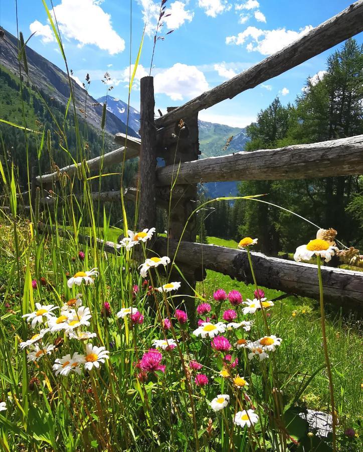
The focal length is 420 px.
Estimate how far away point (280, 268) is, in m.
1.744
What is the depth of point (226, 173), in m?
1.978
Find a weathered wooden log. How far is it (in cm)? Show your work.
Location: (147, 153)
Opposite edges: (147, 77), (147, 227)
Apparent span = 227 - 77 = 150 px
Real span: about 84.0 cm
Distance from the camera = focal length * real span / apparent span = 420 * 84.0 / 150 = 235.2 cm
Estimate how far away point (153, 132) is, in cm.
235.9
